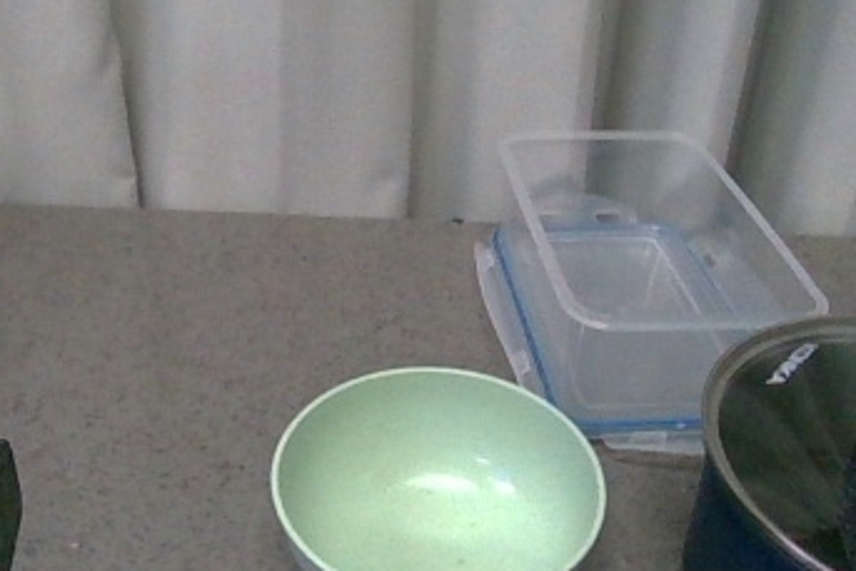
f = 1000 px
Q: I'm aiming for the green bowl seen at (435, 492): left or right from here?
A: Right.
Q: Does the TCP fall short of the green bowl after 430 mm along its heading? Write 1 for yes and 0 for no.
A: 0
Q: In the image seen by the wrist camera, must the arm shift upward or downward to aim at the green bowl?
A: Down.
